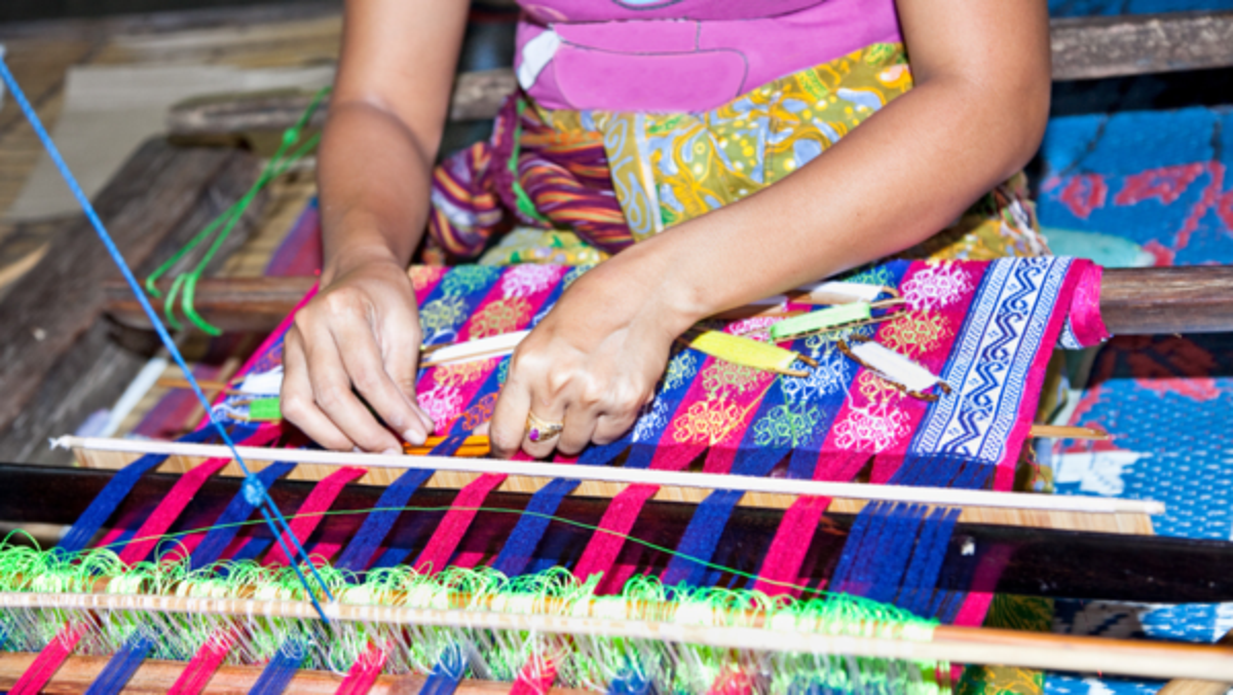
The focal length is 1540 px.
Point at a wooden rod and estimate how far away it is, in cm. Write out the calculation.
Location: (636, 478)
Opposite edges: (52, 445), (1162, 510)
Size in the image = sqrt((1162 - 52)^2 + (510 - 445)^2) = 1112 px
Physical size: about 59.0 cm
Distance from the camera = focal length * physical size / size in the image = 1540 * 59.0 / 1112 = 81.7 cm
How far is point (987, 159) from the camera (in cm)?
89.0
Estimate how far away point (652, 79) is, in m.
1.043
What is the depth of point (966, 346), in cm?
91.2
